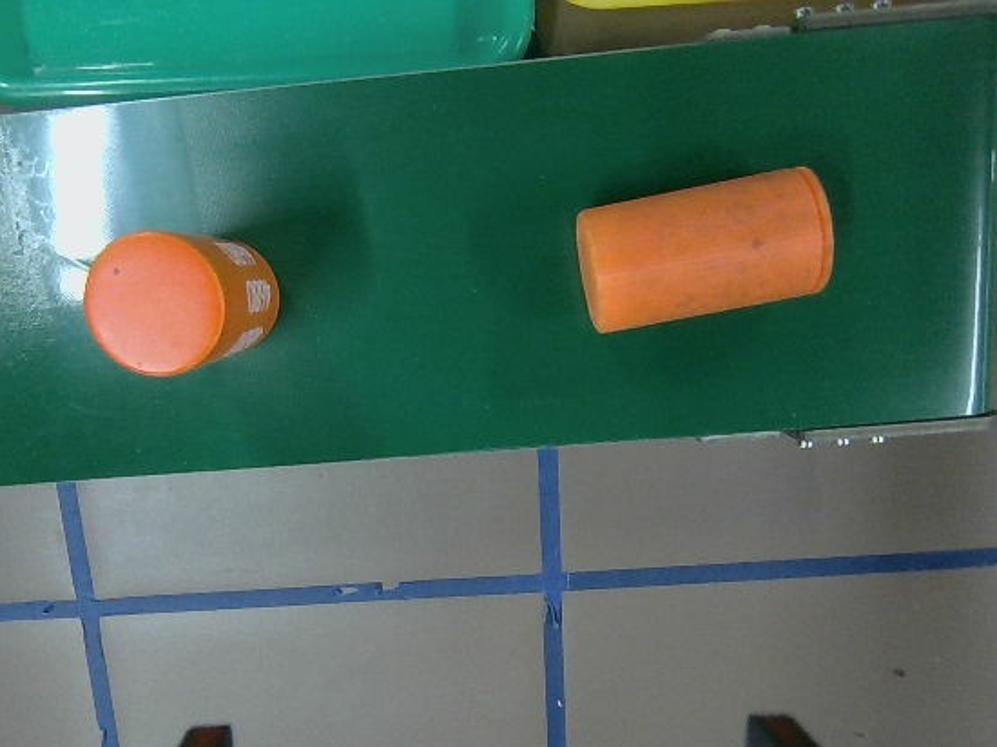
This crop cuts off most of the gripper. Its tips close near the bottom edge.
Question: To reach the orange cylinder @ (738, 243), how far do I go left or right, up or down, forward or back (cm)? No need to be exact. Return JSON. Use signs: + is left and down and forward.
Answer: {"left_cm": -10, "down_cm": -11, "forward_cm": 14}

